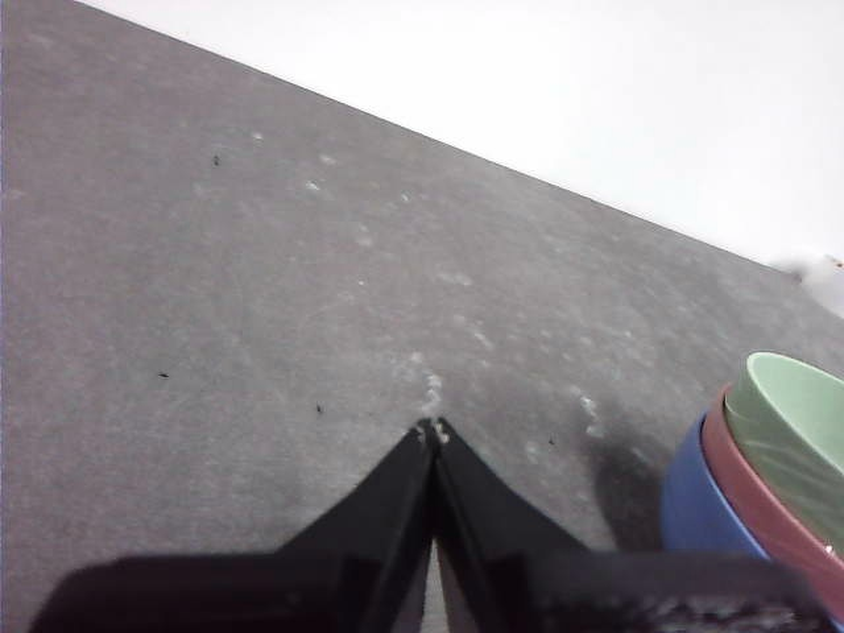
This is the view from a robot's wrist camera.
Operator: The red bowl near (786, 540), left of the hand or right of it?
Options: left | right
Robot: right
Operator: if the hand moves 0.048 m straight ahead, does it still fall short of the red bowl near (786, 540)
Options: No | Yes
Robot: Yes
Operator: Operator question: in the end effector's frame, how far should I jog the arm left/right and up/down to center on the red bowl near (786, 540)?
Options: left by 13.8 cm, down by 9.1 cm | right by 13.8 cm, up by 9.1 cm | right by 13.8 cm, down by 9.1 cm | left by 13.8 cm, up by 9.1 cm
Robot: right by 13.8 cm, down by 9.1 cm
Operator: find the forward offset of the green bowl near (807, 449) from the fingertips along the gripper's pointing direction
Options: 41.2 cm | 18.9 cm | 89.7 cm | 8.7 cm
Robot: 8.7 cm
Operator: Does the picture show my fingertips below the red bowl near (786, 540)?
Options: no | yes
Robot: no
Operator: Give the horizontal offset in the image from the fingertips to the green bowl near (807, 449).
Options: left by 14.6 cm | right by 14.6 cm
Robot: right by 14.6 cm
